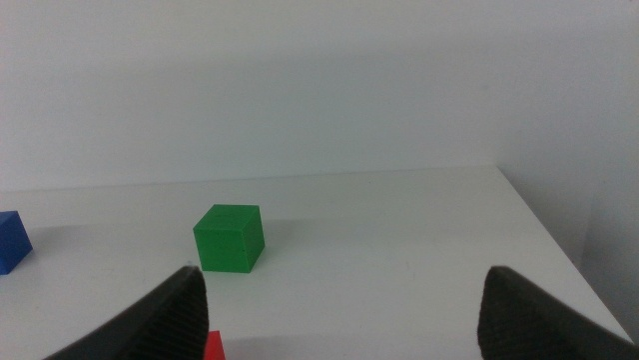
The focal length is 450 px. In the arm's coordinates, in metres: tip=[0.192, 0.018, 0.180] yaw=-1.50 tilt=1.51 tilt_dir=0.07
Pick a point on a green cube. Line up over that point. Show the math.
Green cube: at (230, 238)
Where the gripper would land: below the image
Gap right in the image ≈ -0.102 m
Gap up in the image ≈ 0.287 m
Image right, in the arm's axes = (cos(yaw), sin(yaw)) = (cos(-1.50), sin(-1.50)) = (0.071, -0.997)
Image up, in the arm's axes = (-sin(yaw), cos(yaw)) = (0.997, 0.071)
Move = gap right × image right + gap up × image up = -0.102 × (0.071, -0.997) + 0.287 × (0.997, 0.071) = (0.279, 0.122) m
New position = tip + move = (0.192, 0.018) + (0.279, 0.122) = (0.471, 0.140) m
Distance to move = √(0.279² + 0.122²) = 0.305 m
Lined up before the move (within 0.02 m)? 0.305 ≥ 0.02, so no
